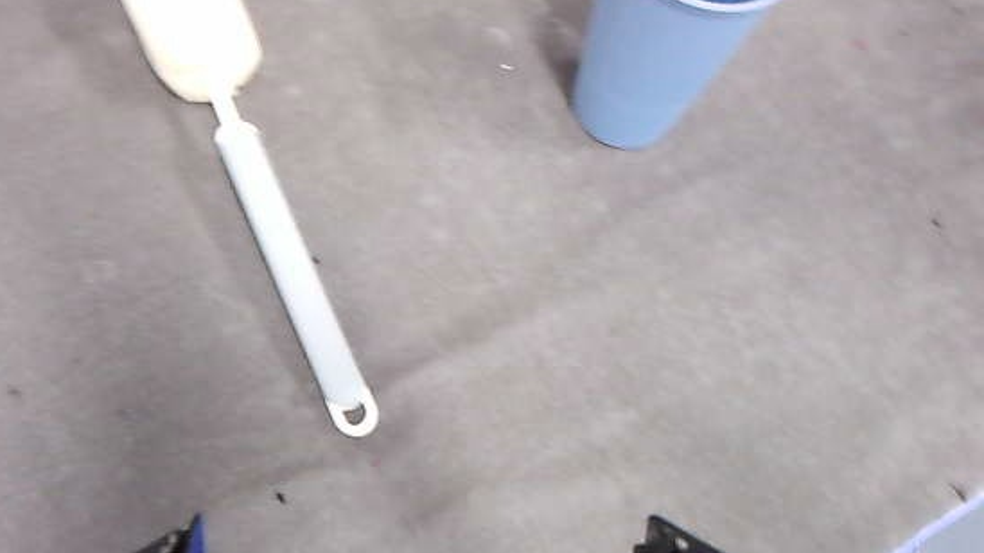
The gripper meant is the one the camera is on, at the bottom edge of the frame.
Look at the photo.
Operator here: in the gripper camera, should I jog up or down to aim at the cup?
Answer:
up
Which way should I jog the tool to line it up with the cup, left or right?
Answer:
right
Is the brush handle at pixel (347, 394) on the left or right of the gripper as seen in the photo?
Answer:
left
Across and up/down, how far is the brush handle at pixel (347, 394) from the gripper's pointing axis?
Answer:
left 34 mm; down 60 mm
